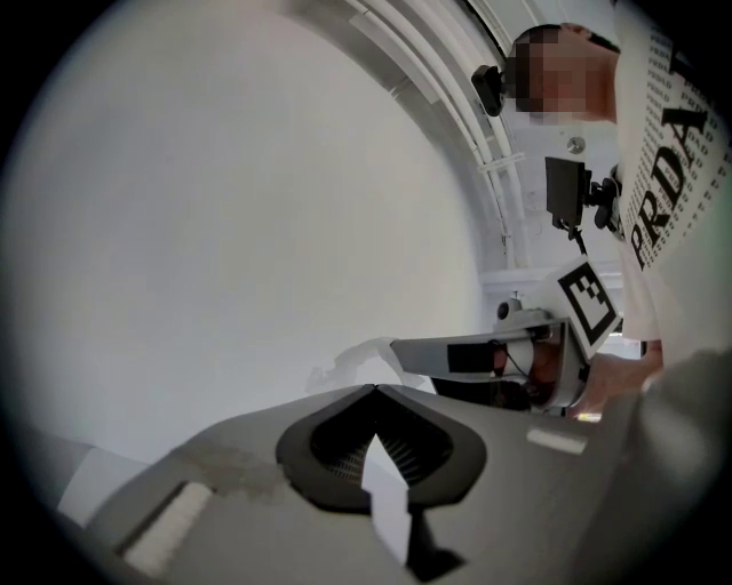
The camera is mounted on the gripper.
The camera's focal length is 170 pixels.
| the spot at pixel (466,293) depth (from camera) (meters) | 1.310 |
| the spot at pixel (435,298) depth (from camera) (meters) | 0.923 |
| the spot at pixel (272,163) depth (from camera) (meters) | 0.376 |
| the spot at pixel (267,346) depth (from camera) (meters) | 0.372 |
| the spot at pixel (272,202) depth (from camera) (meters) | 0.386 |
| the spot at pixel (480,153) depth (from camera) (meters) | 1.057 |
